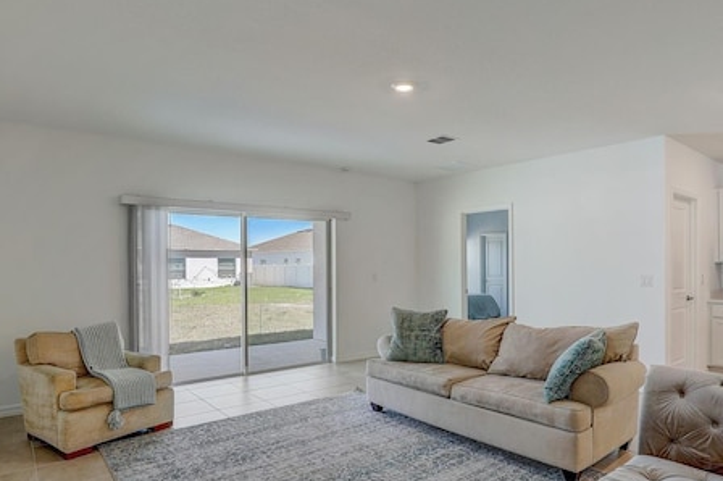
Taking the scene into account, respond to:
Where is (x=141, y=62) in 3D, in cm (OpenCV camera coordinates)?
(-136, -111, 331)

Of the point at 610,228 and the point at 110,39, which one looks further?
the point at 610,228

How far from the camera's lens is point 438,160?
19.8ft

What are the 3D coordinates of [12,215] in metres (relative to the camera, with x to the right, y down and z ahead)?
(-3.07, -0.20, 4.71)

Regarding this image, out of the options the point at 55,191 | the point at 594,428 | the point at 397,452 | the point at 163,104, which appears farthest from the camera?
the point at 55,191

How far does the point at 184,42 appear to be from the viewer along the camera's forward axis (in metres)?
3.01

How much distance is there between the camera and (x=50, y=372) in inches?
143

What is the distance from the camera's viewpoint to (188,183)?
221 inches

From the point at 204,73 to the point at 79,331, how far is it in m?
2.33

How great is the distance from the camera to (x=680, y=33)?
8.52ft

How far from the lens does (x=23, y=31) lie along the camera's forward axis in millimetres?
2966

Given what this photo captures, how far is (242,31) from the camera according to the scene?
2.84 metres

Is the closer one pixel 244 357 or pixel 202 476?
pixel 202 476

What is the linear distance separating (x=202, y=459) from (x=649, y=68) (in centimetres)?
395

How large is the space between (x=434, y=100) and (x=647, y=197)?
258 cm

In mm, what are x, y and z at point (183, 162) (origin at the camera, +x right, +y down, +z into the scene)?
(-1905, -833, 5606)

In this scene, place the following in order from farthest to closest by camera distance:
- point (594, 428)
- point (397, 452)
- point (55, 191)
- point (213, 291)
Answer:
1. point (213, 291)
2. point (55, 191)
3. point (397, 452)
4. point (594, 428)

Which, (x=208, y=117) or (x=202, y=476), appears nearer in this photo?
(x=202, y=476)

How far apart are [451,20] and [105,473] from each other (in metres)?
3.42

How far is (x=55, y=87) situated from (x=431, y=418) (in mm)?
3659

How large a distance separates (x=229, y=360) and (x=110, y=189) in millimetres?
2412

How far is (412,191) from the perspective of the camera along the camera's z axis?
25.0 ft

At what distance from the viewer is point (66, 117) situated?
15.0ft
